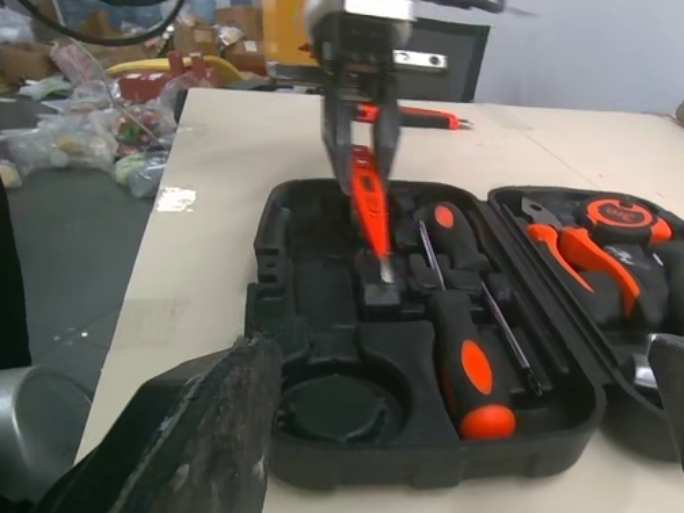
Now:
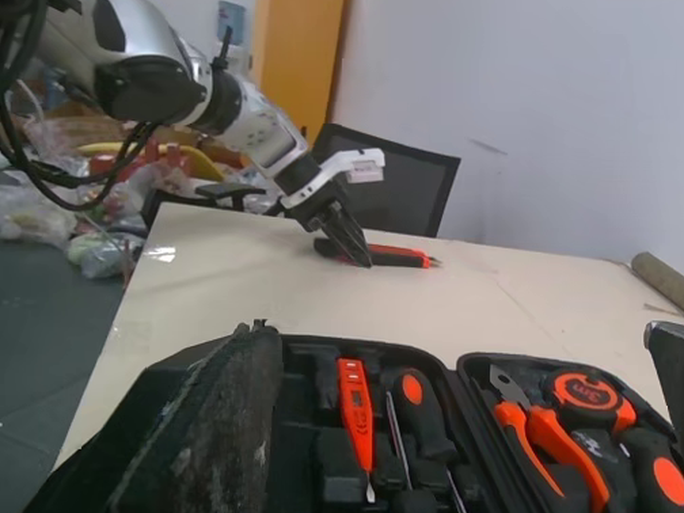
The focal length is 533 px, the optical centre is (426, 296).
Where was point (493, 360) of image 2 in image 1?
[525, 193]
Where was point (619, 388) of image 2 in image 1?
[654, 210]
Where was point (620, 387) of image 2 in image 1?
[656, 209]
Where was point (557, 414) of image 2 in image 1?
[589, 232]
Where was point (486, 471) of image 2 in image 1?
[518, 276]
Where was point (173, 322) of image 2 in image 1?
[213, 185]
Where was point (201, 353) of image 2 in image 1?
on the gripper
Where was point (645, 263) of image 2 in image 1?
out of view
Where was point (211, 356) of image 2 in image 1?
on the gripper
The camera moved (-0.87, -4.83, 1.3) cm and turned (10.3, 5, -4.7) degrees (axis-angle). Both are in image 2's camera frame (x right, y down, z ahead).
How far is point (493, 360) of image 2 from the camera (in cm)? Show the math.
Same point in image 1: (525, 193)
Lens distortion: small
Corrected for the turn = (525, 193) rotated by (-10.3, -5, 4.7) degrees = (480, 297)
Disparity in y = 297 - 360 = -63 px
Pixels from centre = 297 - 296 = 1 px
Depth = (focal length * move down - pixels from centre * move ahead) / disparity = (533 * (-4.83) - 1 * 1.3) / (-63) = (-2574.39 - 1.3) / (-63) = -2575.69 / (-63) = 40.9 cm
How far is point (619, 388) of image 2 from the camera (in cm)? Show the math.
Same point in image 1: (654, 210)
Lens distortion: small
Corrected for the turn = (654, 210) rotated by (-10.3, -5, 4.7) degrees = (601, 324)
Disparity in y = 324 - 388 = -64 px
Pixels from centre = 324 - 296 = 28 px
Depth = (focal length * move down - pixels from centre * move ahead) / disparity = (533 * (-4.83) - 28 * 1.3) / (-64) = (-2574.39 - 36.4) / (-64) = -2610.79 / (-64) = 40.8 cm
